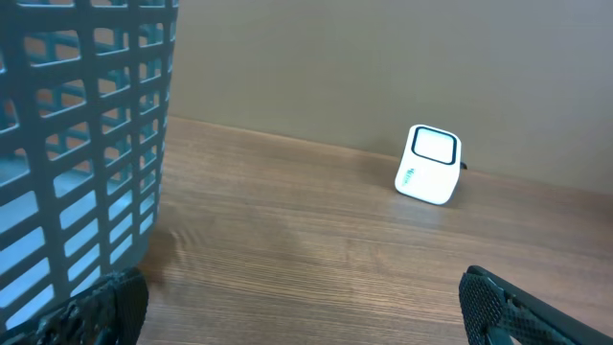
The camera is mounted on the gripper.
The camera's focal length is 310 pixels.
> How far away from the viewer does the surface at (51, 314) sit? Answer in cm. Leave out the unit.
6.6
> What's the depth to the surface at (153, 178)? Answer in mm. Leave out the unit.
264
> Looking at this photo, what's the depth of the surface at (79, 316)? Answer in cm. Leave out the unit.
6.8
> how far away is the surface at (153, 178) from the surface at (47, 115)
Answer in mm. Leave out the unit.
127
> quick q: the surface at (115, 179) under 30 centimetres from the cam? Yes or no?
yes
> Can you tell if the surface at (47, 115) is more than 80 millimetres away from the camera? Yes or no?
yes
